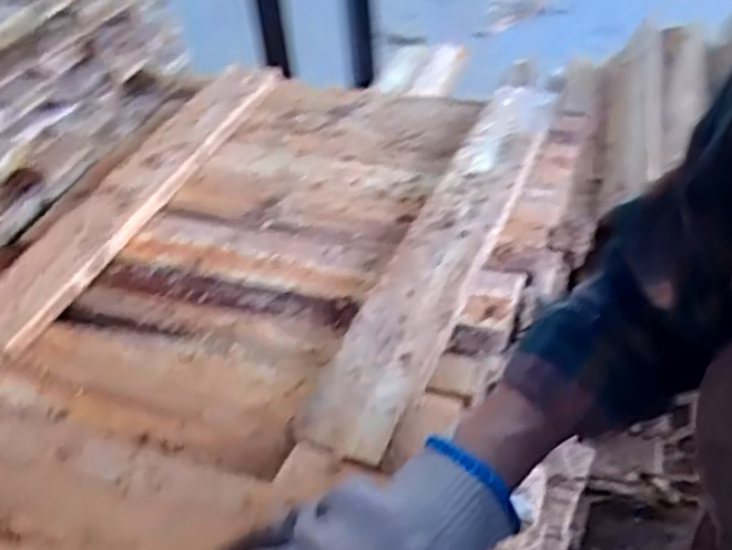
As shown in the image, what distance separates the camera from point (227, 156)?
86.9 cm

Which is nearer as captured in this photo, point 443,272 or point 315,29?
point 443,272

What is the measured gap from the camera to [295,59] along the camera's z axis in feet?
4.463

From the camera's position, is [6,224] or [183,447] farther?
[6,224]

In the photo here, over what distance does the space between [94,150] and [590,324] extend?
66.1 cm

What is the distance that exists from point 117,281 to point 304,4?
0.753m

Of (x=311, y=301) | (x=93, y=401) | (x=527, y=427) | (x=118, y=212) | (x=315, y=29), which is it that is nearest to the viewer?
(x=527, y=427)

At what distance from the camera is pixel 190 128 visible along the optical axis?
90.3 cm

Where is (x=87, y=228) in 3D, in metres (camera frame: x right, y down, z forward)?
(-0.270, -0.044, 0.752)

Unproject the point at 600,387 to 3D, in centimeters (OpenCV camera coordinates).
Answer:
(13.1, 6.3, 43.4)

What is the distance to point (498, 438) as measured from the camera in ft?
1.386

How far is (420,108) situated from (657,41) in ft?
2.476

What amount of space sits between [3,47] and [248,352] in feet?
1.312

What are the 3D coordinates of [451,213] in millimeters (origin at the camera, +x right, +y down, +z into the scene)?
(79, -56, 713)

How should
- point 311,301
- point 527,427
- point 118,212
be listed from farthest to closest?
point 118,212 → point 311,301 → point 527,427

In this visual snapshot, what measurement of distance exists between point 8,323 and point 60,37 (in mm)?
346

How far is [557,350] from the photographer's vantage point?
0.446 meters

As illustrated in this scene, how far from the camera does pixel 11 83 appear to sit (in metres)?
0.789

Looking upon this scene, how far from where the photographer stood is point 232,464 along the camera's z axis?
545 mm

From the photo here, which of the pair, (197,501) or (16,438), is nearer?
(197,501)

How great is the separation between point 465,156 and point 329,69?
75.7 centimetres

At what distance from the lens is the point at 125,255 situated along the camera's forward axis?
74.7 cm

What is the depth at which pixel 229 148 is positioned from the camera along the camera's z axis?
88.3 centimetres
